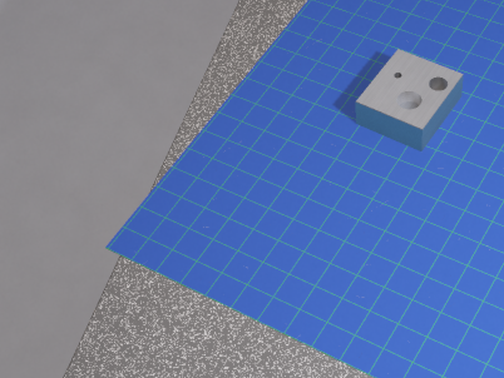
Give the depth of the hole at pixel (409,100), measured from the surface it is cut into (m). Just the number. 0.015
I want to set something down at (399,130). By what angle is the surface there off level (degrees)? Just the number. 90
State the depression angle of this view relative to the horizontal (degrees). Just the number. 52
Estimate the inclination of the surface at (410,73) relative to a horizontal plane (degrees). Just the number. 0
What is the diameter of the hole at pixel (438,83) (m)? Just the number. 0.019
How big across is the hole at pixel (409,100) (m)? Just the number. 0.025
